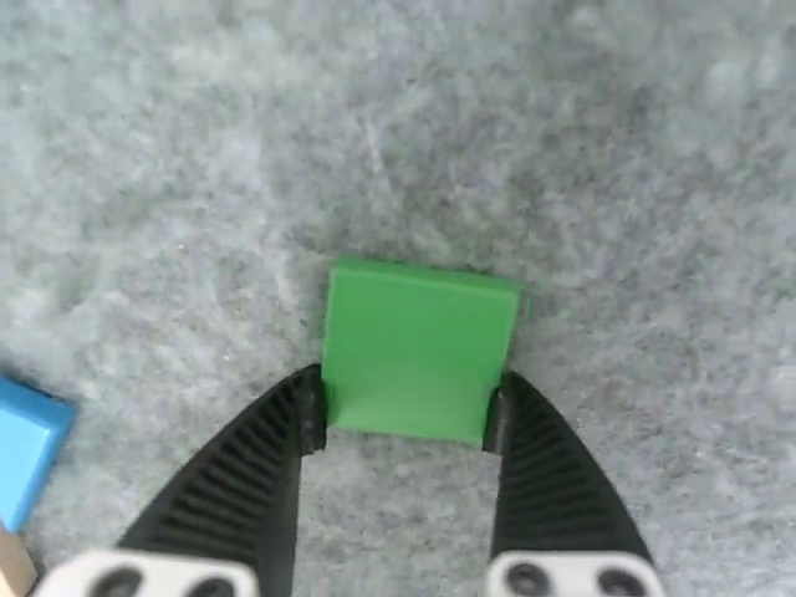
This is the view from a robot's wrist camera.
Let's figure out how wide the green square is.

Approx. 3.7 centimetres.

So how far away from us is the green square in this picture?

Approx. 11.1 centimetres.

